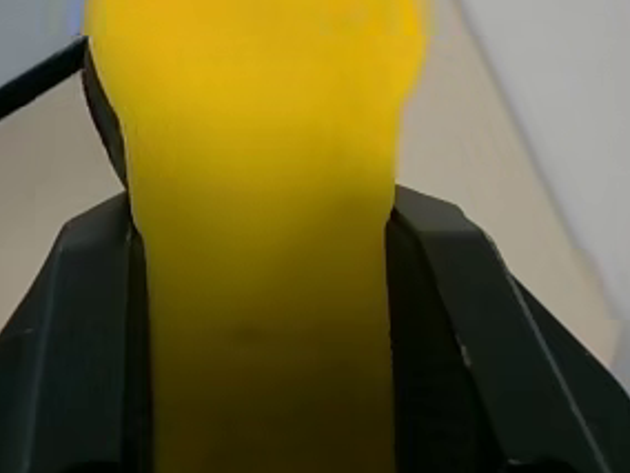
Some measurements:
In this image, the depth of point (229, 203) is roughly 3.2 inches.
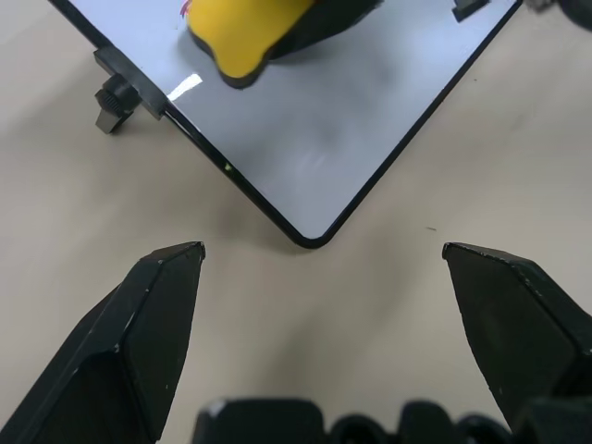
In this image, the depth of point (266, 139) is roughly 5.7 inches.
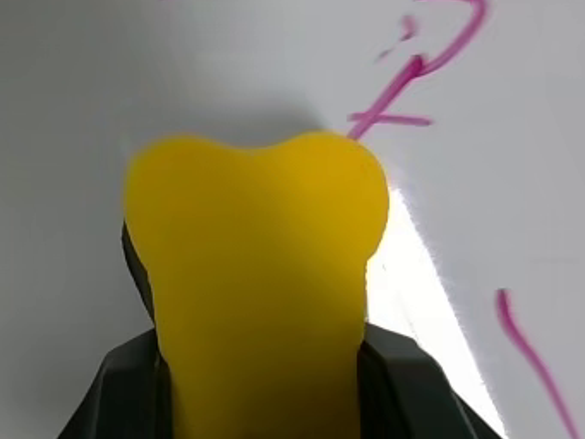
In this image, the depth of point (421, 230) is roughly 4.7 inches.
